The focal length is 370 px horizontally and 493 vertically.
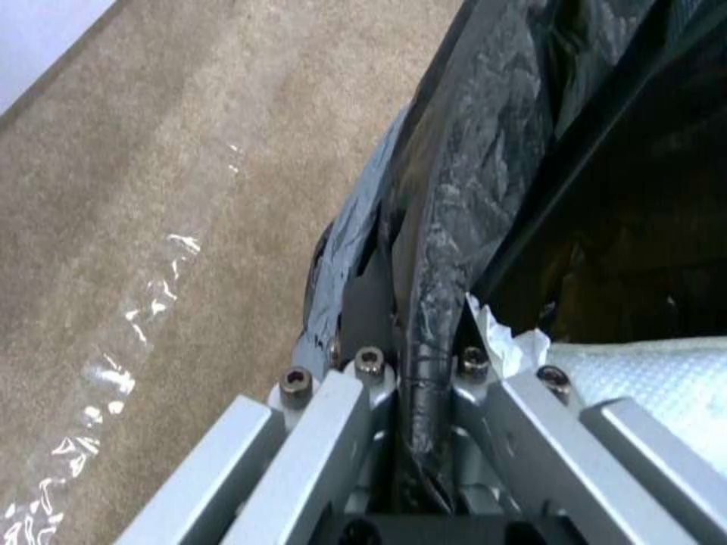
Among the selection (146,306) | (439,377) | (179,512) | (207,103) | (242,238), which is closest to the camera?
(179,512)

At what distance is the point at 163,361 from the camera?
1.260 ft

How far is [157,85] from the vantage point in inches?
19.72

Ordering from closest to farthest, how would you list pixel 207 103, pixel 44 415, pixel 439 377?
pixel 439 377 → pixel 44 415 → pixel 207 103

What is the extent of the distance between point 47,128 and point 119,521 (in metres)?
0.351

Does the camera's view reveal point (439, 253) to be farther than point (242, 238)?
No

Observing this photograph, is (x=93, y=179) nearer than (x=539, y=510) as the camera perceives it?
No

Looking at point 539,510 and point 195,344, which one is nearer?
point 539,510

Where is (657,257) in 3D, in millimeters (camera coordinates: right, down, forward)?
(158, -6, 196)

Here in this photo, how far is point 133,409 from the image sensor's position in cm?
36.2

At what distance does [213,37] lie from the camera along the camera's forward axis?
55.8 centimetres

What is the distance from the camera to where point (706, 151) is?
0.538ft

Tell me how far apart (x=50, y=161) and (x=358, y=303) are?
19.01 inches

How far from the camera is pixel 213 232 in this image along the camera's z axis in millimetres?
449

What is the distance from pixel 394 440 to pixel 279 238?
0.397 m

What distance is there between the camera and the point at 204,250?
1.438 ft

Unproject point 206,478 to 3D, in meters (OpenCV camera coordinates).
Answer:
(-0.028, 0.027, 0.066)

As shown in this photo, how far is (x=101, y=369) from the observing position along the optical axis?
1.200 ft

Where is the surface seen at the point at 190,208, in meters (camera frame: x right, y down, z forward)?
(-0.209, -0.058, 0.452)

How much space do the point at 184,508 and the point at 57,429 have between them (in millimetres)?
384

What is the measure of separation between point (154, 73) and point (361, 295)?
1.724 ft

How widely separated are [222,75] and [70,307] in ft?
1.003

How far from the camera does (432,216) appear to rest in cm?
9.8
